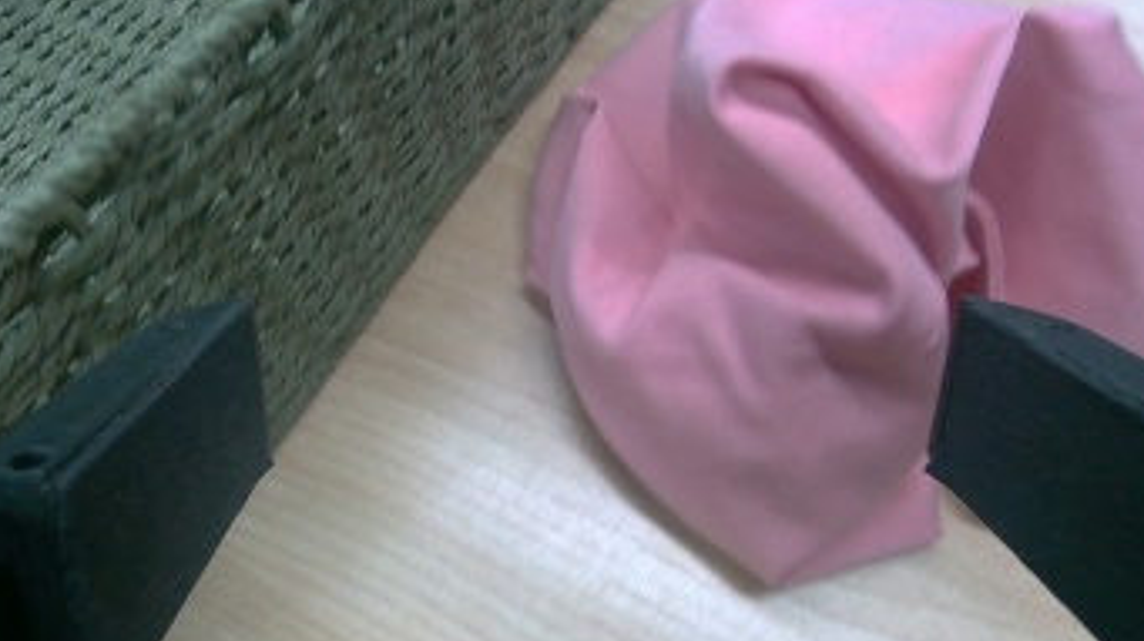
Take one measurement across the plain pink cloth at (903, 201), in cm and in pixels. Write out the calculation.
Actual span ≈ 14.1 cm
Endpoints: (594, 421), (1125, 45)
Apparent span = √((1125 - 594)² + (421 - 45)²) = 651 px
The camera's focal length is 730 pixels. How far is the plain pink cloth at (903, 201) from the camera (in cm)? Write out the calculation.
Distance from the camera = focal length · actual span / apparent span = 730 · 14.1 / 651 = 15.8 cm
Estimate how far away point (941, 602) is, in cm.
18.8
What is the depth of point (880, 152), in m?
0.143
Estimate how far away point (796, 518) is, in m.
0.171
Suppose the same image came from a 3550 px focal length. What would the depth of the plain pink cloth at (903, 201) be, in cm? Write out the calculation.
Distance from the camera = focal length · actual span / apparent span = 3550 · 14.1 / 651 = 76.9 cm
